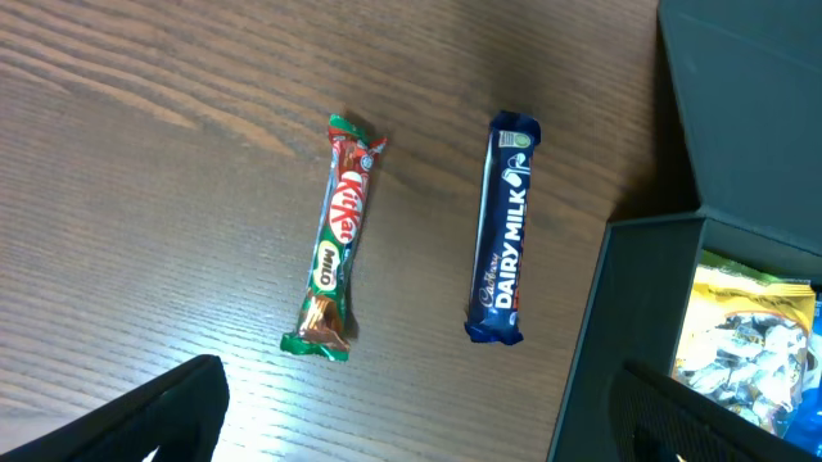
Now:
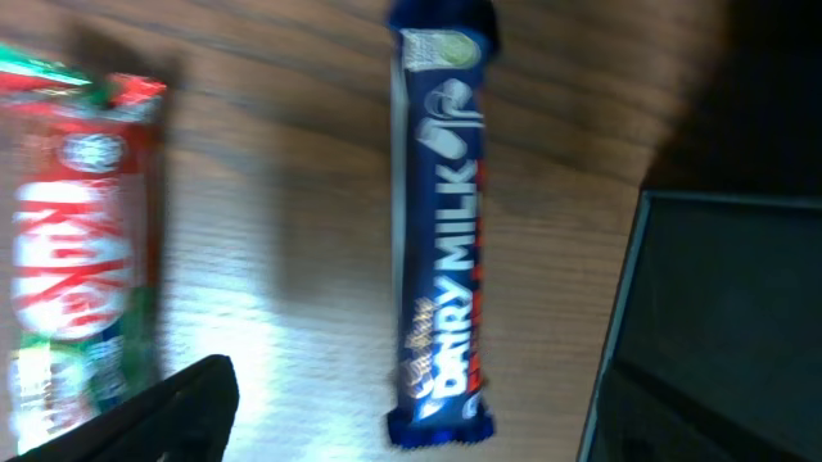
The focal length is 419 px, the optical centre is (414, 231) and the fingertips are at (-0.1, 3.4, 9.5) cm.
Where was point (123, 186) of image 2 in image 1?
[368, 179]
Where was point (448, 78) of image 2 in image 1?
[519, 152]
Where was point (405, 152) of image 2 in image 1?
[489, 183]
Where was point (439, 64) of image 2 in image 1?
[514, 146]
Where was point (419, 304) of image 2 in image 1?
[494, 255]
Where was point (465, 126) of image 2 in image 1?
[523, 173]
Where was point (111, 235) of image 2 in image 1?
[360, 199]
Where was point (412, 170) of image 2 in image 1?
[496, 190]
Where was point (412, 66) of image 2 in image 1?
[501, 145]
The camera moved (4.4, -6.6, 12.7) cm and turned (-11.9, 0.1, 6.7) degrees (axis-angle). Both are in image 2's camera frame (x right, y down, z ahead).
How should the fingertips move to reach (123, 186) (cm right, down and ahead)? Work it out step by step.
Same point in image 1: (368, 179)
Lens distortion: small
With the camera's turn undone = (368, 179) rotated by (11.9, -0.1, -6.7) degrees = (354, 93)
Parallax in x = 354 - 123 = 231 px
Pixels from centre = 354 - 414 = -60 px
Depth = (focal length · move right - pixels from centre · move ahead) / parallax = (419 · 4.4 - (-60) · 12.7) / 231 = (1843.6 - (-762)) / 231 = 2605.6 / 231 = 11.3 cm
Right of the camera = (x - centre x) · depth / focal length = (123 - 414) · 11.3 / 419 = -7.8 cm
Down from the camera = (y - centre y) · depth / focal length = (186 - 231) · 11.3 / 419 = -1.2 cm
Offset = (right, down, depth) - fingertips = (-7.8, -1.2, 11.3) - (-0.1, 3.4, 9.5) = (-7.7, -4.6, 1.8) cm
Between the fingers? no
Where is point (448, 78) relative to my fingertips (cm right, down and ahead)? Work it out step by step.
Same point in image 1: (519, 152)
Lens distortion: small
With the camera's turn undone = (519, 152) rotated by (11.9, -0.1, -6.7) degrees = (509, 44)
Parallax in x = 509 - 448 = 61 px
Pixels from centre = 509 - 414 = 95 px
Depth = (focal length · move right - pixels from centre · move ahead) / parallax = (419 · 4.4 - 95 · 12.7) / 61 = (1843.6 - 1206.5) / 61 = 637.1 / 61 = 10.4 cm
Right of the camera = (x - centre x) · depth / focal length = (448 - 414) · 10.4 / 419 = 0.8 cm
Down from the camera = (y - centre y) · depth / focal length = (78 - 231) · 10.4 / 419 = -3.8 cm
Offset = (right, down, depth) - fingertips = (0.8, -3.8, 10.4) - (-0.1, 3.4, 9.5) = (0.9, -7.2, 0.9) cm
Between the fingers? no
